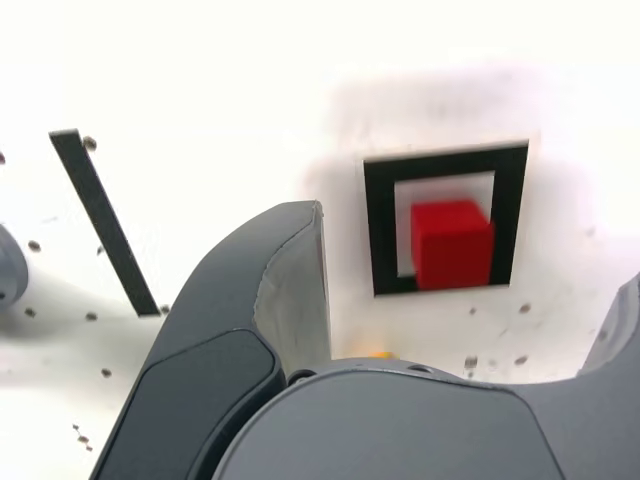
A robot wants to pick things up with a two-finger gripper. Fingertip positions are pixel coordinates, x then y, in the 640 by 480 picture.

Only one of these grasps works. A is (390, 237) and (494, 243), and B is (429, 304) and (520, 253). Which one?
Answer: A

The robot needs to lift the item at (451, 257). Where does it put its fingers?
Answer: [[397, 260], [495, 208]]

